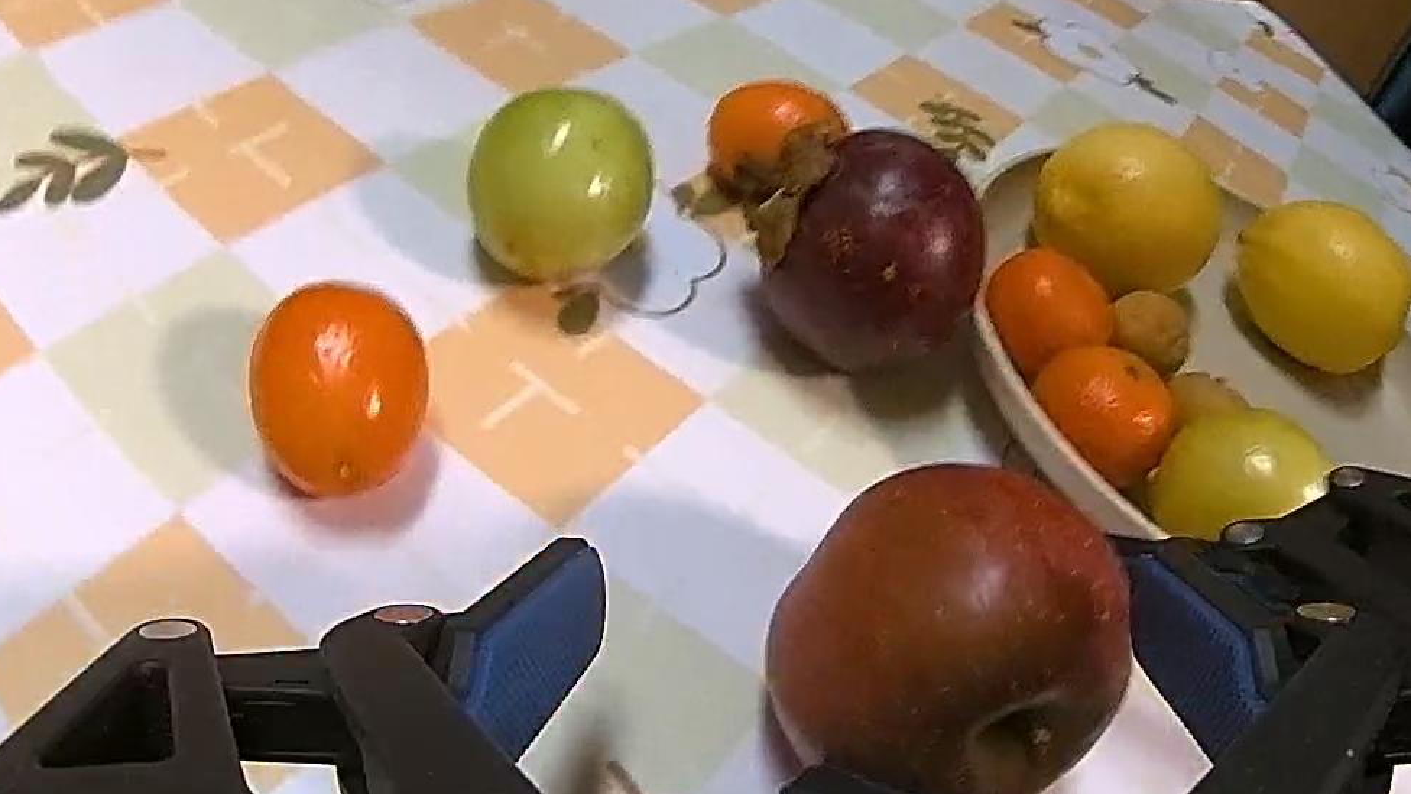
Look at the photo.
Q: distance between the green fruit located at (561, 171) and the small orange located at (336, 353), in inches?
Approximately 2.9 in.
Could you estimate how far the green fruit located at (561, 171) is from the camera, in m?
Maybe 0.240 m.
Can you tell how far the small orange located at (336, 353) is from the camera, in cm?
The camera is 18.4 cm from the small orange located at (336, 353).
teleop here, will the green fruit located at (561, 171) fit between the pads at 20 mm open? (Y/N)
N
